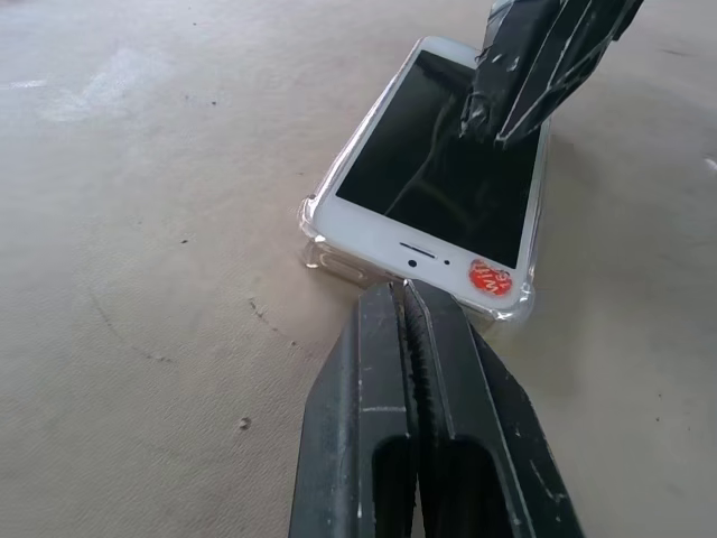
the point at (292, 74) depth beyond the point at (465, 126):
26 millimeters
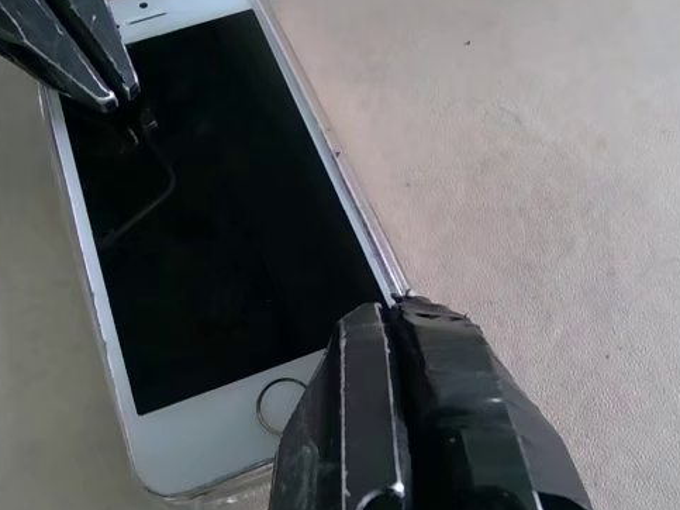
the point at (497, 16) depth beyond the home button located at (272, 403):
42 millimeters
